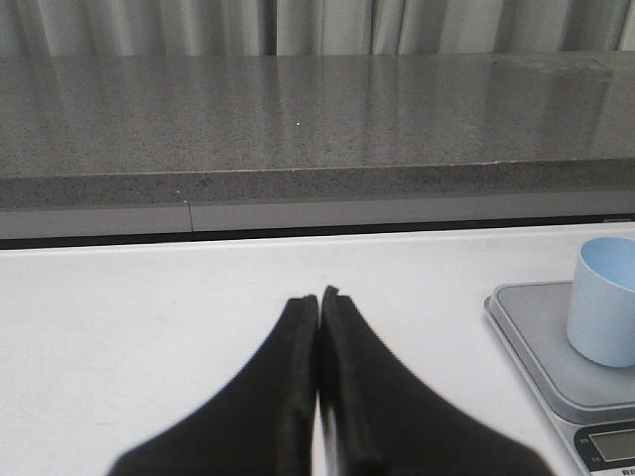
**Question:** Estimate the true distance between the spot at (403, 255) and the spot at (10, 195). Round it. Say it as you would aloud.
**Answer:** Forty-six centimetres.

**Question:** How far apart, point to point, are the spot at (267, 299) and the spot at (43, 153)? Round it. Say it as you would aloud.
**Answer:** Thirty-five centimetres.

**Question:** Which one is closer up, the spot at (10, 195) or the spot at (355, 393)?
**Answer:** The spot at (355, 393).

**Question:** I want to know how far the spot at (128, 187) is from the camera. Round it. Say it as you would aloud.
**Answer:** Fifty-six centimetres.

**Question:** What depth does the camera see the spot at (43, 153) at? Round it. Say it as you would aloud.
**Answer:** Sixty-one centimetres.

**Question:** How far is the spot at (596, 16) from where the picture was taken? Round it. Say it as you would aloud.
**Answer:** One hundred fifteen centimetres.

